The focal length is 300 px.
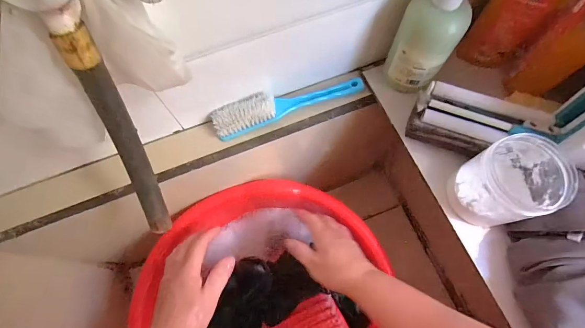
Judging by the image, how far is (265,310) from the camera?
1.463 ft

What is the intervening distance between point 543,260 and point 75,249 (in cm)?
61.6

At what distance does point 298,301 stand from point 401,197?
0.32 metres

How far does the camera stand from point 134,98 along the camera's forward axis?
394mm

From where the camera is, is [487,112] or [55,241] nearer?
[487,112]

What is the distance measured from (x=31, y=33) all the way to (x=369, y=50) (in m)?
0.37

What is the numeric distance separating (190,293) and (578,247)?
0.42 m

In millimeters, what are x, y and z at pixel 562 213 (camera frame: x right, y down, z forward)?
(287, 53, 319)

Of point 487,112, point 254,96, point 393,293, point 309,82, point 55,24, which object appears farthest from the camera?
point 309,82

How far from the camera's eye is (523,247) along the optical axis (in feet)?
1.13

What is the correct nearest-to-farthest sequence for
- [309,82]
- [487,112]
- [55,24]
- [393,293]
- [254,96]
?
[55,24] < [393,293] < [487,112] < [254,96] < [309,82]

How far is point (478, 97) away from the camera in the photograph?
36.0cm

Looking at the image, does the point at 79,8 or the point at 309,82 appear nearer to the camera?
the point at 79,8

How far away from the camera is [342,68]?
0.45 metres

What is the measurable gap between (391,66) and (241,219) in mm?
358

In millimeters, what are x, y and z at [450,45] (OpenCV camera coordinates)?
(188, -141, 355)

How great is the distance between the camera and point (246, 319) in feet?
1.44

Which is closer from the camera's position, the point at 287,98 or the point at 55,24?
the point at 55,24

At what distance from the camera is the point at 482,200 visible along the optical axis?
32.4 centimetres

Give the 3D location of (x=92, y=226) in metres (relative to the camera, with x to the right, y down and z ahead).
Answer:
(-0.311, 0.097, 0.466)

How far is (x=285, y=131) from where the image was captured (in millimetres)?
443

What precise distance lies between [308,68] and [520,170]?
1.020ft

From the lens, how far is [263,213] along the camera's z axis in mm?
555
